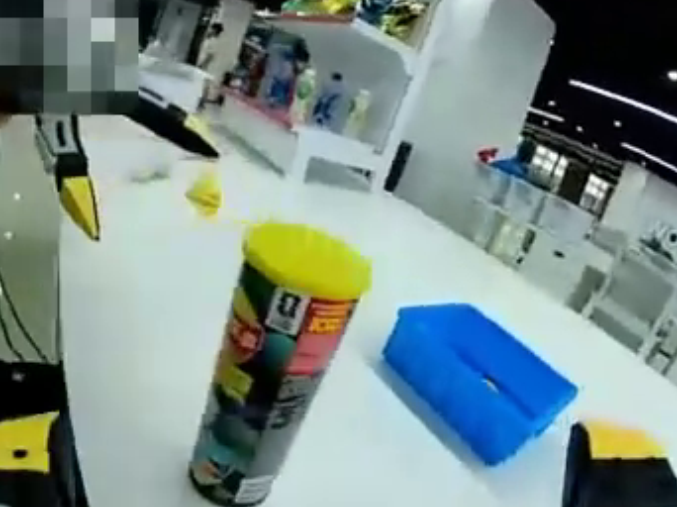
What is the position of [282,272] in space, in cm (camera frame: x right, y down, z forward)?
(-2.7, 0.9, 19.8)

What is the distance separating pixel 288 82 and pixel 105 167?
0.773 metres

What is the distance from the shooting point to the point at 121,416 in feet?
0.993

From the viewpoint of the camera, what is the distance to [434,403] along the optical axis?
478mm

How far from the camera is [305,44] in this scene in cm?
158.4

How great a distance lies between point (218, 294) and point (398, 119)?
3.448ft

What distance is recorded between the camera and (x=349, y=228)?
3.394 ft

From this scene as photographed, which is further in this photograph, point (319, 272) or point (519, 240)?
point (519, 240)

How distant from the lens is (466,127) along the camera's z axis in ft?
10.044

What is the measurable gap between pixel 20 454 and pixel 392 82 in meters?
1.472

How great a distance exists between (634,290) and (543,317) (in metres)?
1.544

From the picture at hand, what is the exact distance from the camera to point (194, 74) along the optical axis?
1.115m

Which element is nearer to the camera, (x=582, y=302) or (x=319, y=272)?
(x=319, y=272)

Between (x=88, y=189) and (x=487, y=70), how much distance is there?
3.300 m

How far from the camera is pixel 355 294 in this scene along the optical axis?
0.687ft

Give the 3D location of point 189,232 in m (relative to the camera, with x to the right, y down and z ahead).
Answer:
(-0.254, -0.034, 0.681)

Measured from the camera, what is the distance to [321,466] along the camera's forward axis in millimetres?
343

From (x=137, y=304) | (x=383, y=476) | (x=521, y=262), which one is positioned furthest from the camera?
(x=521, y=262)

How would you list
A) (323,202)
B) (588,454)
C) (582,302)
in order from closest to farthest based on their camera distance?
(588,454) < (323,202) < (582,302)

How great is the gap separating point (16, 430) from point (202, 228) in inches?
26.15

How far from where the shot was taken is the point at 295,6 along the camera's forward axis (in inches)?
58.34

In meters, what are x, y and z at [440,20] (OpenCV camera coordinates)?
(0.370, -0.811, 1.278)
